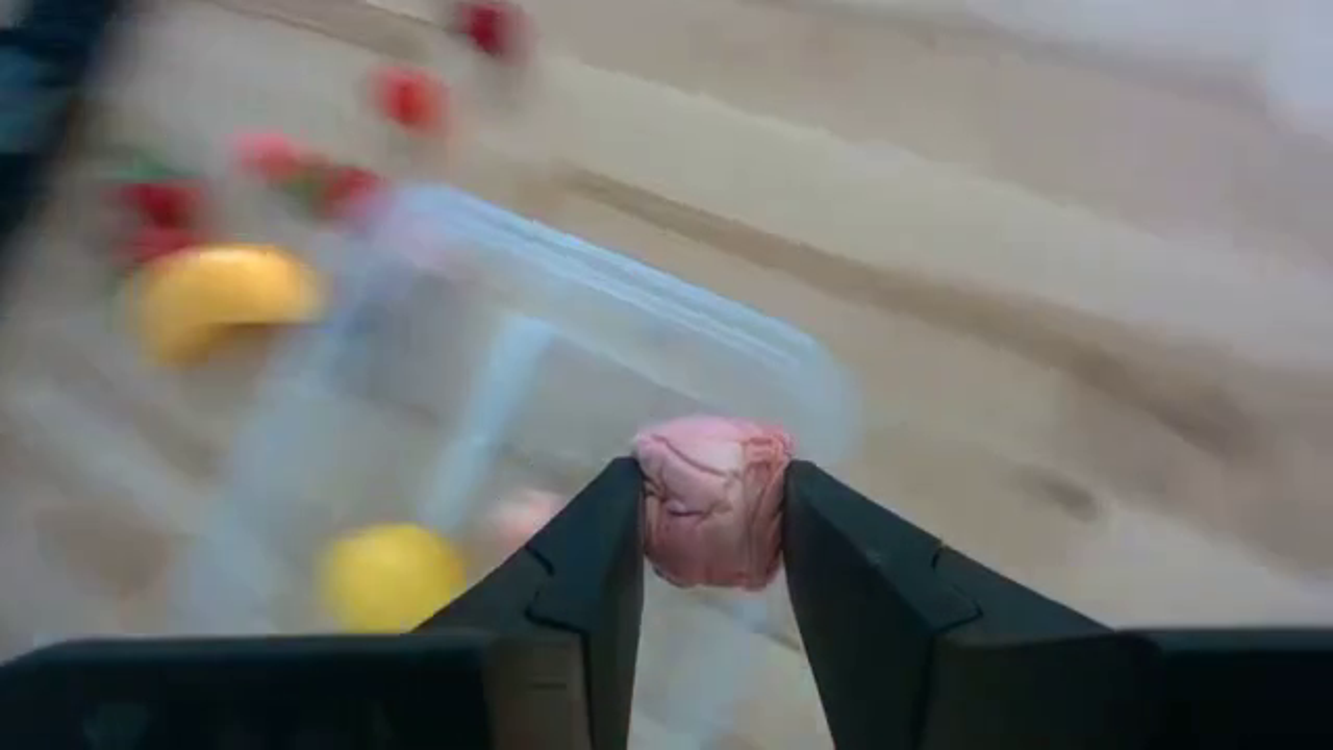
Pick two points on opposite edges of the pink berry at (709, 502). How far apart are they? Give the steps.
Real size ≈ 2.6 cm
Endpoints: (705, 585), (715, 417)
Size in the image = √((715 - 705)² + (585 - 417)²) = 168 px
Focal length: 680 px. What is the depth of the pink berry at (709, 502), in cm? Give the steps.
Depth = focal length · real size / size in the image = 680 · 2.6 / 168 = 10.5 cm
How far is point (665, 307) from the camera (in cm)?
26.5
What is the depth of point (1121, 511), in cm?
20.9
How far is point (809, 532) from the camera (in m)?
0.091
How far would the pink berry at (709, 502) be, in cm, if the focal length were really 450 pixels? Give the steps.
Depth = focal length · real size / size in the image = 450 · 2.6 / 168 = 7.0 cm
